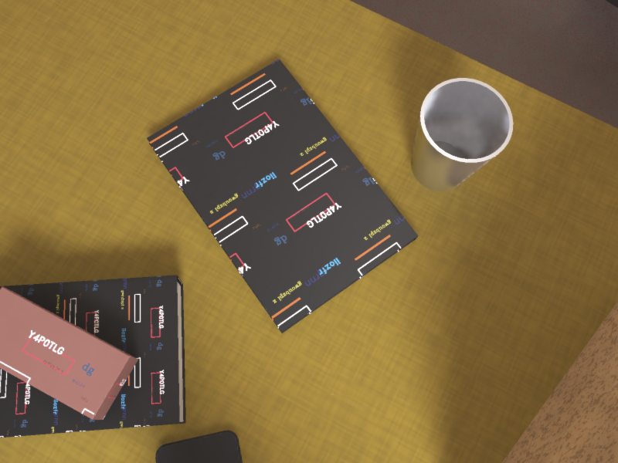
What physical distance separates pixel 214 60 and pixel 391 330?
1.037ft

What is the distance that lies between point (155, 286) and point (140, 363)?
64 millimetres

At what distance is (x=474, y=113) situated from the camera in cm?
56.1

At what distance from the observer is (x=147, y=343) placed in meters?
0.515

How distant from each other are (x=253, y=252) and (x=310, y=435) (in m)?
0.164

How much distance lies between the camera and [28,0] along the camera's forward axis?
25.36 inches

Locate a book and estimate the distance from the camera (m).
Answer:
(281, 193), 0.583 m

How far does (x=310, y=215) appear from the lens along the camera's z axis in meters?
0.578

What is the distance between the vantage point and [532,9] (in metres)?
1.642

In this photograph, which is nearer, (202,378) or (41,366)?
(41,366)

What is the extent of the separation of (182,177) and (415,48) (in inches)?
10.66

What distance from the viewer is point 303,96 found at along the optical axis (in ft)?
2.010

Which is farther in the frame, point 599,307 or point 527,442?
point 599,307

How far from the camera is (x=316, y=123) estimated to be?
605 mm

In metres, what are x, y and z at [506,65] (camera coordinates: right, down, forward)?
(0.494, -0.417, 1.590)

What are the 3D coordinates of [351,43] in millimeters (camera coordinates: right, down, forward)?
(44, -191, 646)

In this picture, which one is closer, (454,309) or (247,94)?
(454,309)

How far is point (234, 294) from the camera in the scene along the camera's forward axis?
22.29 inches
